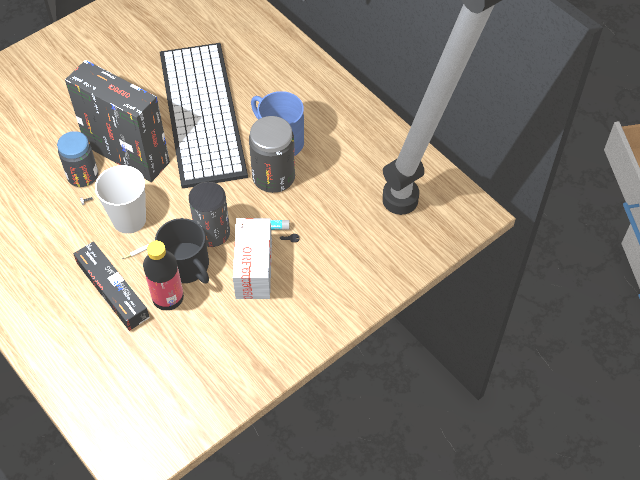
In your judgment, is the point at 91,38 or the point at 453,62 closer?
the point at 453,62

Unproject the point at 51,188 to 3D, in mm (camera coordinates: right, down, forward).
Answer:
(-518, -99, 1960)

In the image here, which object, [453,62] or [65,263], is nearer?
[453,62]

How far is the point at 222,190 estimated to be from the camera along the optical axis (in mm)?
1808

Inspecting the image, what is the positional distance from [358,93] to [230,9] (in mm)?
367

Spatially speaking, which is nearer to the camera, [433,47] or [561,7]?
[561,7]

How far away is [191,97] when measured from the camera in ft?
6.775

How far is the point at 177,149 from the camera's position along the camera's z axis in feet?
6.545

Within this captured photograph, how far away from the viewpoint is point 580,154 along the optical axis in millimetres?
3138

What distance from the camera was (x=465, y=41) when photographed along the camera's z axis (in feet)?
4.761

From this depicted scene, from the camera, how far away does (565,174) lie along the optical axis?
3.095m

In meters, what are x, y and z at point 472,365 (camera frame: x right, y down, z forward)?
(0.389, 0.320, 2.591)

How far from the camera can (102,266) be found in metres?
1.820

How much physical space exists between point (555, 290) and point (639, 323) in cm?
24.3

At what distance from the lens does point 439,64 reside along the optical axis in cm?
153.6

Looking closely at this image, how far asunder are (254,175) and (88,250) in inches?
13.40

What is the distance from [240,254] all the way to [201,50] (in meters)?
0.558
